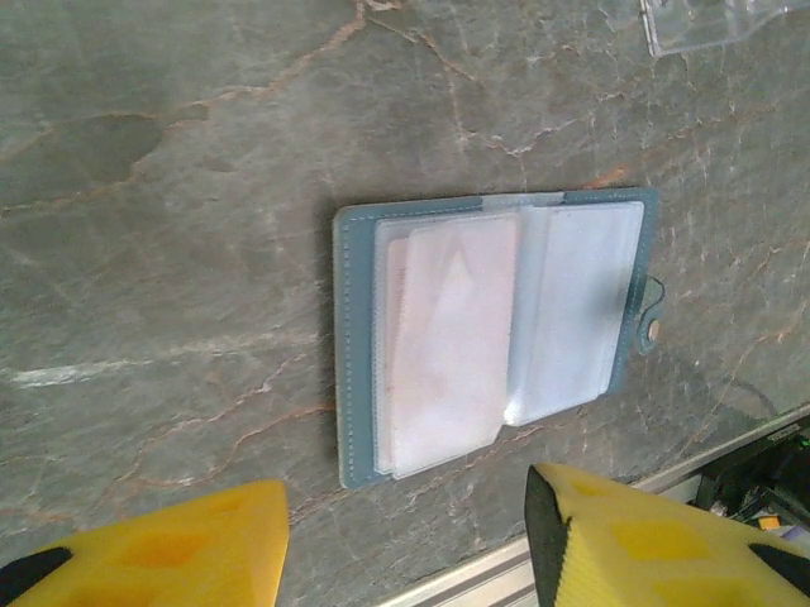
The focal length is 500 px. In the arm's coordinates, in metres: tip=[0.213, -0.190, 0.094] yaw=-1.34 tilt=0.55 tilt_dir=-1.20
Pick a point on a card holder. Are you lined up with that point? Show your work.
Card holder: at (487, 309)
Going straight down, the gripper lands at: (272, 332)
Offset right in the image ≈ 0.075 m
Offset up in the image ≈ -0.002 m
Image right, in the arm's axes = (cos(yaw), sin(yaw)) = (cos(-1.34), sin(-1.34)) = (0.229, -0.973)
Image up, in the arm's axes = (-sin(yaw), cos(yaw)) = (0.973, 0.229)
Move = offset right × image right + offset up × image up = 0.075 × (0.229, -0.973) + (-0.002) × (0.973, 0.229) = (0.015, -0.073) m
Target = tip + move = (0.213, -0.190) + (0.015, -0.073) = (0.228, -0.263) m
Length of the move = √(0.015² + (-0.073)²) = 0.075 m
Lined up (within 0.02 m)? 0.075 ≥ 0.02, so no
